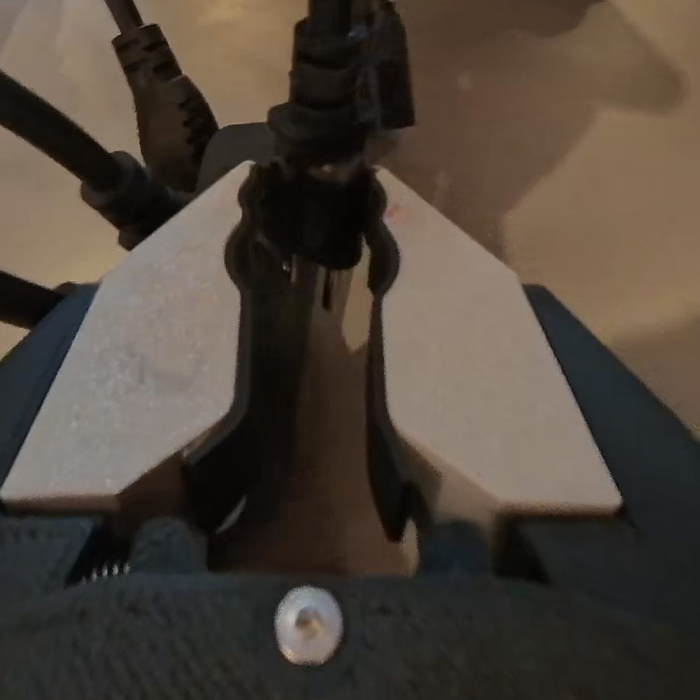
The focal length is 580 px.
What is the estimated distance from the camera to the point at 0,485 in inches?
2.65

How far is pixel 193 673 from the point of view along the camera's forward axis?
2.10 inches

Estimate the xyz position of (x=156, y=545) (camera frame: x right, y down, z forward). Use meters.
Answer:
(-0.020, 0.019, 0.063)

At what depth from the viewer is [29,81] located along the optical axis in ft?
0.74

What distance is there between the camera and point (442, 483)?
0.239 ft

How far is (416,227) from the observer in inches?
4.21

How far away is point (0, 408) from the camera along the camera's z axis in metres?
0.07

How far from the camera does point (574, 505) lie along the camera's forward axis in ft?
0.23

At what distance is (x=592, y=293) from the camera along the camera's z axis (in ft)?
0.68

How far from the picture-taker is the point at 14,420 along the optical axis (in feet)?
0.24
